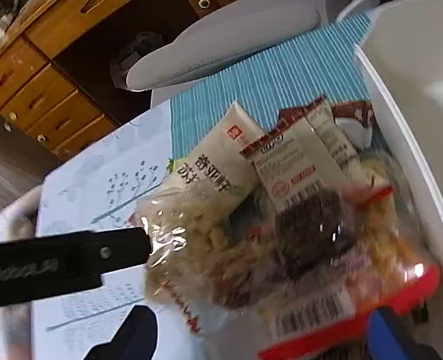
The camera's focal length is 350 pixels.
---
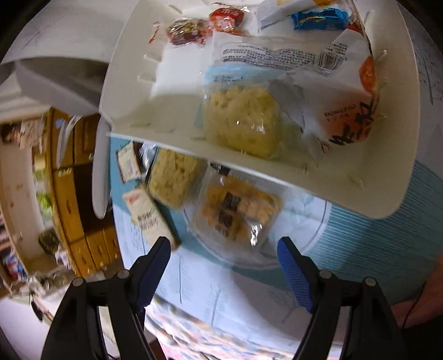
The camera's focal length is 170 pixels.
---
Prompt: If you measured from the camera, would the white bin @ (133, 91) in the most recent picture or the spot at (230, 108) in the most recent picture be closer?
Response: the spot at (230, 108) in the most recent picture

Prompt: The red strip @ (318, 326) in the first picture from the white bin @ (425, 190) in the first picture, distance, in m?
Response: approx. 0.075 metres

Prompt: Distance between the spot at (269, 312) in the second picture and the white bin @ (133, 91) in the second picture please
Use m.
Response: approx. 0.425 metres

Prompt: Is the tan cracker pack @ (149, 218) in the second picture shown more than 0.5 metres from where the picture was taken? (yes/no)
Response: no

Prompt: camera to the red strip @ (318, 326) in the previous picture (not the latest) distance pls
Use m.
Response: approx. 0.135 metres

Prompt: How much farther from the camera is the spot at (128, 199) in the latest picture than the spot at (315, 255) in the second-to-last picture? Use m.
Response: 0.092 metres

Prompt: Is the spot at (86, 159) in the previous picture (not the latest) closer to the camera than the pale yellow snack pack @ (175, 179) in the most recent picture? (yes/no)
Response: no

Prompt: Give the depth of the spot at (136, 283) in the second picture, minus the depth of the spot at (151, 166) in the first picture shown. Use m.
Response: -0.271 metres

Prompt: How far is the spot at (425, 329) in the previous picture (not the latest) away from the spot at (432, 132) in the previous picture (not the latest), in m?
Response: approx. 0.144 metres

